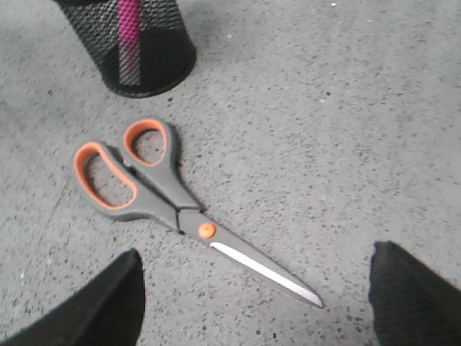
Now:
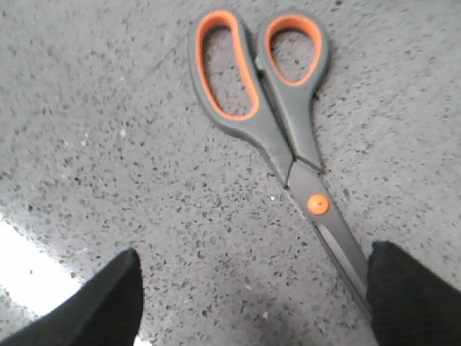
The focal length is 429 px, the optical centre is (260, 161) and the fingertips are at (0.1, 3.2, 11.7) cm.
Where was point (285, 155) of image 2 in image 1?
[169, 211]
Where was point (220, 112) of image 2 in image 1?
[113, 208]
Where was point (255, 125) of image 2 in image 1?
[139, 203]
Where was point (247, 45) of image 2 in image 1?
[113, 156]
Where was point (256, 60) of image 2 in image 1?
[124, 162]
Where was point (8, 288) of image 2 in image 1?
out of view
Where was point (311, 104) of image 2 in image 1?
[175, 170]
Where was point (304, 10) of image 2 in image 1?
[147, 116]
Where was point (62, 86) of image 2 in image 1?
out of view
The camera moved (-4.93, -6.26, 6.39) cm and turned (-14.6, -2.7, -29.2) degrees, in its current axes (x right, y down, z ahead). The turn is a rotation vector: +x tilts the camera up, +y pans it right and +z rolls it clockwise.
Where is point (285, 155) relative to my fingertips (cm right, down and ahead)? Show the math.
In image 1: (169, 211)
Lens distortion: small
With the camera's turn undone = (169, 211) rotated by (14.6, 2.7, 29.2) degrees = (203, 60)
Shift in y = 60 - 155 = -95 px
Pixels from centre = 60 - 161 = -101 px
Depth = (focal length × move down - pixels from centre × move ahead) / shift = (429 × (-6.26) - (-101) × 6.39) / (-95) = (-2685.54 - (-645.39)) / (-95) = -2040.15 / (-95) = 21.5 cm
Right of the camera = (x - centre x) × depth / focal length = (285 - 260) × 21.5 / 429 = 1.3 cm
Down from the camera = (y - centre y) × depth / focal length = (155 - 161) × 21.5 / 429 = -0.3 cm
Offset = (right, down, depth) - fingertips = (1.3, -0.3, 21.5) - (0.1, 3.2, 11.7) = (1.2, -3.5, 9.8) cm
Is that point where the fingertips would close? no
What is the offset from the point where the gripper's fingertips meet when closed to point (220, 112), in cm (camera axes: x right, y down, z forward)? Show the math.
In image 1: (113, 208)
Lens distortion: small
With the camera's turn undone = (113, 208) rotated by (14.6, 2.7, 29.2) degrees = (154, 29)
Shift in y = 29 - 112 = -83 px
Pixels from centre = 29 - 161 = -132 px
Depth = (focal length × move down - pixels from centre × move ahead) / shift = (429 × (-6.26) - (-132) × 6.39) / (-83) = (-2685.54 - (-843.48)) / (-83) = -1842.06 / (-83) = 22.2 cm
Right of the camera = (x - centre x) × depth / focal length = (220 - 260) × 22.2 / 429 = -2.1 cm
Down from the camera = (y - centre y) × depth / focal length = (112 - 161) × 22.2 / 429 = -2.5 cm
Offset = (right, down, depth) - fingertips = (-2.1, -2.5, 22.2) - (0.1, 3.2, 11.7) = (-2.2, -5.7, 10.5) cm
Is that point where the fingertips would close? no
